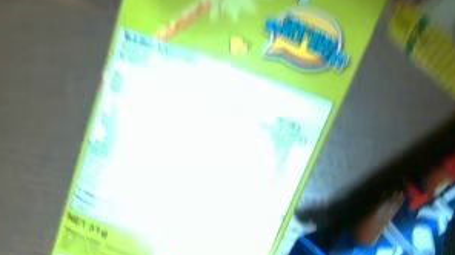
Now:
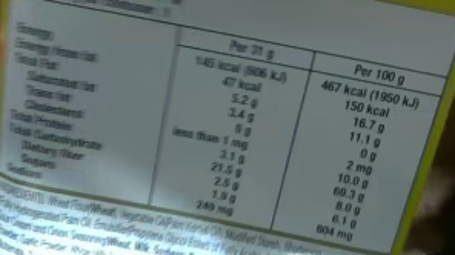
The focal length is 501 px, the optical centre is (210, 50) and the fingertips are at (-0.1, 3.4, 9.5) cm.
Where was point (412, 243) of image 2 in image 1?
[312, 221]
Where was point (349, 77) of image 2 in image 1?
[274, 123]
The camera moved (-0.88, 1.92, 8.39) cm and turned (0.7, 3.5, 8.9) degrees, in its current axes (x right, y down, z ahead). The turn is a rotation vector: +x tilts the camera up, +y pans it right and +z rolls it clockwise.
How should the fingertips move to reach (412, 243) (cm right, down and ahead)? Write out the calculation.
Match in image 1: (312, 221)
Lens distortion: small
Without the rotation = (312, 221) rotated by (-0.7, -3.5, -8.9) degrees = (306, 210)
Shift in x = 306 − 412 = -106 px
Pixels from centre = 306 − 210 = 96 px
Depth = (focal length × move right − pixels from centre × move ahead) / shift = (501 × (-0.88) − 96 × 8.39) / (-106) = (-440.88 − 805.44) / (-106) = -1246.32 / (-106) = 11.8 cm
Right of the camera = (x − centre x) × depth / focal length = (412 − 210) × 11.8 / 501 = 4.8 cm
Down from the camera = (y − centre y) × depth / focal length = (243 − 50) × 11.8 / 501 = 4.5 cm
Offset = (right, down, depth) − fingertips = (4.8, 4.5, 11.8) − (-0.1, 3.4, 9.5) = (4.9, 1.1, 2.3) cm
Between the fingers? no
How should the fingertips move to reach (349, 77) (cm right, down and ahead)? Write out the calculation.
Match in image 1: (274, 123)
Lens distortion: small
Without the rotation = (274, 123) rotated by (-0.7, -3.5, -8.9) degrees = (254, 120)
Shift in x = 254 − 349 = -95 px
Pixels from centre = 254 − 210 = 44 px
Depth = (focal length × move right − pixels from centre × move ahead) / shift = (501 × (-0.88) − 44 × 8.39) / (-95) = (-440.88 − 369.16) / (-95) = -810.04 / (-95) = 8.5 cm
Right of the camera = (x − centre x) × depth / focal length = (349 − 210) × 8.5 / 501 = 2.4 cm
Down from the camera = (y − centre y) × depth / focal length = (77 − 50) × 8.5 / 501 = 0.5 cm
Offset = (right, down, depth) − fingertips = (2.4, 0.5, 8.5) − (-0.1, 3.4, 9.5) = (2.5, -2.9, -1.0) cm
Between the fingers? no
